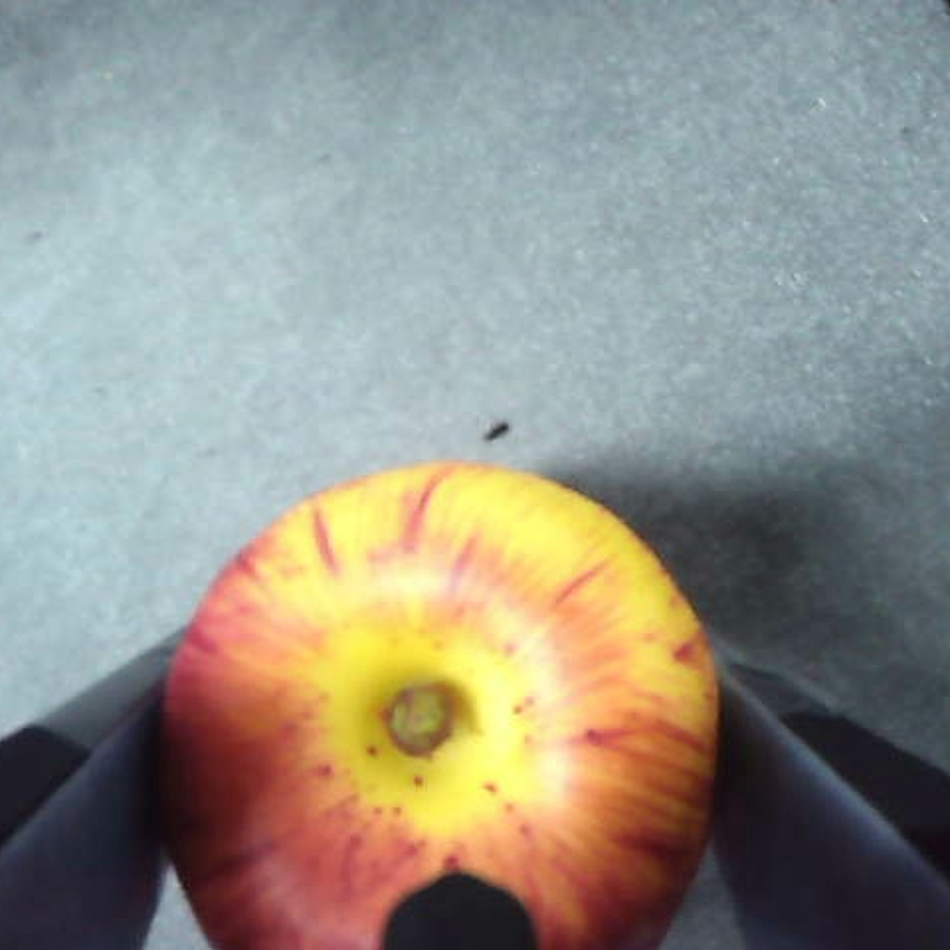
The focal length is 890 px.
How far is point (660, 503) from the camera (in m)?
0.152
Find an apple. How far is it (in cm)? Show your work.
Pixel: (444, 673)
Endpoints: (165, 705), (717, 705)
Size in pixels = 717 - 165 = 552 px
True size ≈ 6.0 cm
Distance from the camera = focal length * true size / size in pixels = 890 * 6.0 / 552 = 9.7 cm
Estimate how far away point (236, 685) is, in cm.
9.4
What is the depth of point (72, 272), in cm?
17.2
